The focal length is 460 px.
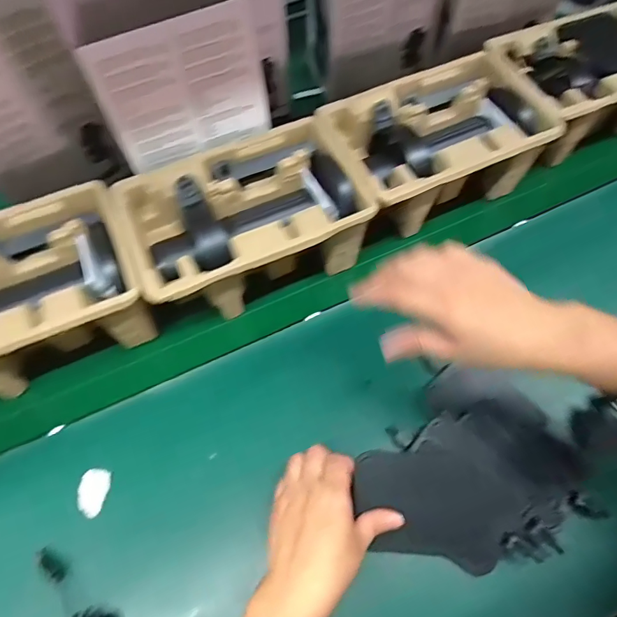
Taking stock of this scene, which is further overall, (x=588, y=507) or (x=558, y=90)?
(x=558, y=90)

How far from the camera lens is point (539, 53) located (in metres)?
0.576

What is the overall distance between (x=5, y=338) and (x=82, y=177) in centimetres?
24.6

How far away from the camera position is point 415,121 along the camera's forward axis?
50.8 centimetres

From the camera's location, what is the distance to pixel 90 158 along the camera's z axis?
1.770 ft

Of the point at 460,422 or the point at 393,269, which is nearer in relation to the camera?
the point at 393,269

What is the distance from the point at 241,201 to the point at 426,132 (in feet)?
0.764

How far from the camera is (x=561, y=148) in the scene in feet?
1.896

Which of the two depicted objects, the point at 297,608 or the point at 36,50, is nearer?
the point at 297,608

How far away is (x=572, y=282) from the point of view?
1.074 metres

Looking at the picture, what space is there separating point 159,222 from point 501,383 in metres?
0.375

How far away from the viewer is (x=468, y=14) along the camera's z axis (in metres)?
0.576

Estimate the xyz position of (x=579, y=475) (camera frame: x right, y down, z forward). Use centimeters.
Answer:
(22.8, 14.1, 38.3)

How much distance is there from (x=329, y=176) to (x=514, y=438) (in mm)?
304

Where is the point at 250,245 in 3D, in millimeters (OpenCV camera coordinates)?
(-53, -58, 417)

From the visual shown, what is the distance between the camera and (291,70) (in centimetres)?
72.1

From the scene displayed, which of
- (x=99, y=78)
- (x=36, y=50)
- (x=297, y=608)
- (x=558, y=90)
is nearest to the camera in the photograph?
(x=297, y=608)

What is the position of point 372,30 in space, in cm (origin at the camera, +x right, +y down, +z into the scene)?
(7.9, -34.3, 56.3)

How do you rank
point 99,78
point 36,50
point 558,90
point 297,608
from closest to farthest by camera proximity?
1. point 297,608
2. point 99,78
3. point 36,50
4. point 558,90

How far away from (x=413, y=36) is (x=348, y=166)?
280mm

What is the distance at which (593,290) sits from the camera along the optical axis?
3.363 feet

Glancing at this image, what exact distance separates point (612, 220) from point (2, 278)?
973 millimetres

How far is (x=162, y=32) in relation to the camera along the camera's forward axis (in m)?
0.372
